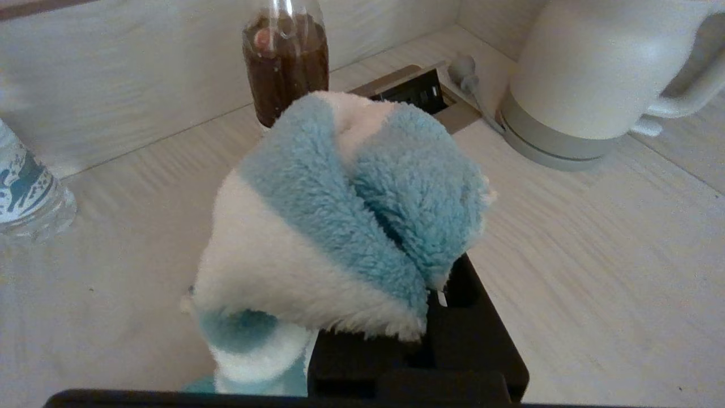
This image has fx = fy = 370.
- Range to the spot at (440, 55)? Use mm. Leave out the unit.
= 552
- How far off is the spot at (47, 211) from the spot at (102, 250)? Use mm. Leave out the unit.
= 62
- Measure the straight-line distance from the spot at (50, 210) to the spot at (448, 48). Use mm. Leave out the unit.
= 537
